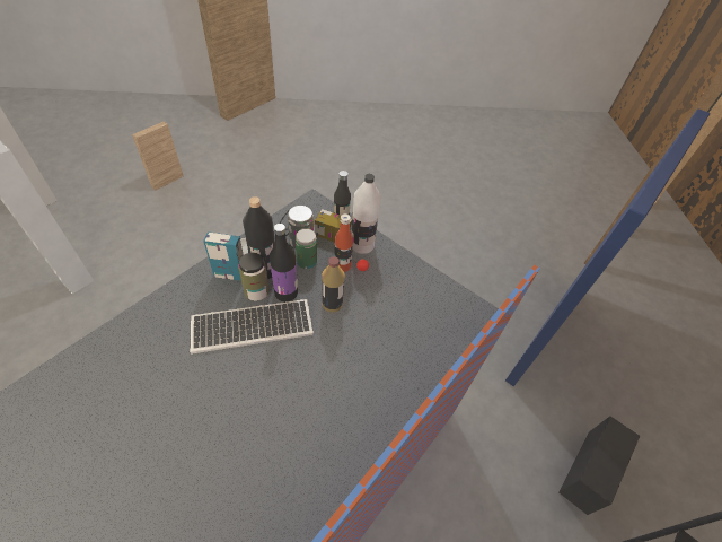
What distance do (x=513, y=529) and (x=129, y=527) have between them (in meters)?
1.496

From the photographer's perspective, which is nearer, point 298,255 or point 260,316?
point 260,316

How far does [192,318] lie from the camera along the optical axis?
1335 mm

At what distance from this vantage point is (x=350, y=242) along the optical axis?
4.627 feet

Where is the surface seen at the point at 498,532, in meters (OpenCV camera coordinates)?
(0.563, 1.072, 1.793)

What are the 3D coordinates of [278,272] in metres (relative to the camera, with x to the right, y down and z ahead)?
(-0.247, 0.005, 1.304)

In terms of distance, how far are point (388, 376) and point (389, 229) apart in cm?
170.7

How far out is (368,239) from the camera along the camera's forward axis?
4.996 feet

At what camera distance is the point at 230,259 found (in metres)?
1.376

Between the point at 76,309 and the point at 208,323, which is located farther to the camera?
the point at 76,309

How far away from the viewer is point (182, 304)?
138.2 centimetres

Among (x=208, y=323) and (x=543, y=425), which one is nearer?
(x=208, y=323)

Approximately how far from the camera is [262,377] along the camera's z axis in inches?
48.96

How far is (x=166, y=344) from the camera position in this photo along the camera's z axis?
1288 millimetres

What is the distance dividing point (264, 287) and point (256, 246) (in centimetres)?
13.2

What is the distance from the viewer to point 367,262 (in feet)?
4.919

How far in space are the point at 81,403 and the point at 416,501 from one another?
134.6 centimetres
